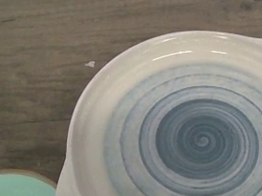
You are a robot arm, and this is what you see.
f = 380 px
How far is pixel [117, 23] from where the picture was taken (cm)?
42.7 cm
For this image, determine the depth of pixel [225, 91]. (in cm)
28.5 cm
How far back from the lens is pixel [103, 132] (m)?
0.277 m
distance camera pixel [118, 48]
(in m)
0.404 m
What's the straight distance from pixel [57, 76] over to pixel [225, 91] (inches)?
7.2 in
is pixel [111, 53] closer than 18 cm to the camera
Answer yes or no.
no
